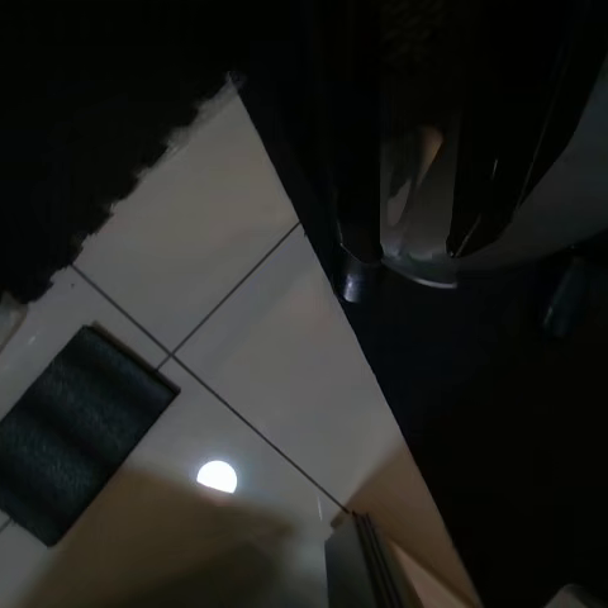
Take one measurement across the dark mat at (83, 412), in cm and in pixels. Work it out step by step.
True size ≈ 22.9 cm
Edges: (2, 511), (133, 353)
Size in pixels = √((133 - 2)² + (511 - 353)²) = 205 px
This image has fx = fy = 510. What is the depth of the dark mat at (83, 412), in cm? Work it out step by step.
Distance from the camera = focal length · true size / size in pixels = 510 · 22.9 / 205 = 57.0 cm
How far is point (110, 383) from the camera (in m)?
0.596
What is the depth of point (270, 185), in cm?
61.2
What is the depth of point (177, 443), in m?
0.622
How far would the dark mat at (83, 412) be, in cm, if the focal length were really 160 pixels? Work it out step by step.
Distance from the camera = focal length · true size / size in pixels = 160 · 22.9 / 205 = 17.9 cm
